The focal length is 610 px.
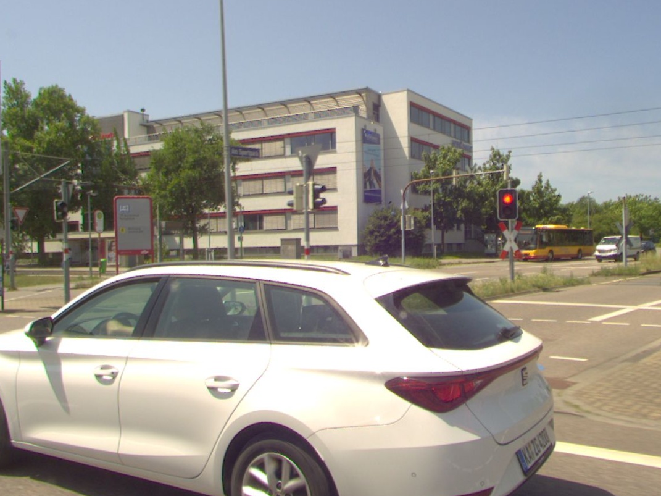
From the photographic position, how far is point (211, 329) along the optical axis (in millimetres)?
3810

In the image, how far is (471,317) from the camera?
296 cm

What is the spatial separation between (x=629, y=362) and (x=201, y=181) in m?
40.1

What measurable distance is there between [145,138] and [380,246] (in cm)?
3303

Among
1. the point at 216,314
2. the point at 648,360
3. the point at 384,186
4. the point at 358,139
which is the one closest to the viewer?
the point at 216,314

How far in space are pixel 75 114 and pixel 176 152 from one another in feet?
60.4

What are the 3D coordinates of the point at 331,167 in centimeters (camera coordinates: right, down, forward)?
(14, -665, 5183)

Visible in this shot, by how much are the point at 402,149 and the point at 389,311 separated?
178 ft

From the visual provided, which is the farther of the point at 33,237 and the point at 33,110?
the point at 33,237

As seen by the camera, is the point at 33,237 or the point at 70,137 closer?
the point at 70,137

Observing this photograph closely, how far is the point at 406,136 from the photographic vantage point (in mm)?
55635

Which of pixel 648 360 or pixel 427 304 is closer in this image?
pixel 427 304

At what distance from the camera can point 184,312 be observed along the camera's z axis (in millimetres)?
3550

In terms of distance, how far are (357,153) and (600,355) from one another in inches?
1701

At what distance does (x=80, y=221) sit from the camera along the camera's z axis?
67.8 metres

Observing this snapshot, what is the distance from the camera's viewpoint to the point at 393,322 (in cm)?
287

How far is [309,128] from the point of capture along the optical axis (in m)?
52.9

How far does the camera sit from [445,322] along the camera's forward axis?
2.76m

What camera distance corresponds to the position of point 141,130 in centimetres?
6754

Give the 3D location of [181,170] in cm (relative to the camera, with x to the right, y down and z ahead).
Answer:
(-1086, -543, 4499)

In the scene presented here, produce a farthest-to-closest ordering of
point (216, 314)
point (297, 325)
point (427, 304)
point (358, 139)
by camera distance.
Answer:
point (358, 139) → point (216, 314) → point (297, 325) → point (427, 304)

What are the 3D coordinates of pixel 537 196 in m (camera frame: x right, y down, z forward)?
(22.93, -5.46, 65.79)

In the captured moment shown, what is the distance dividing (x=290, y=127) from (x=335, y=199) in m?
7.75
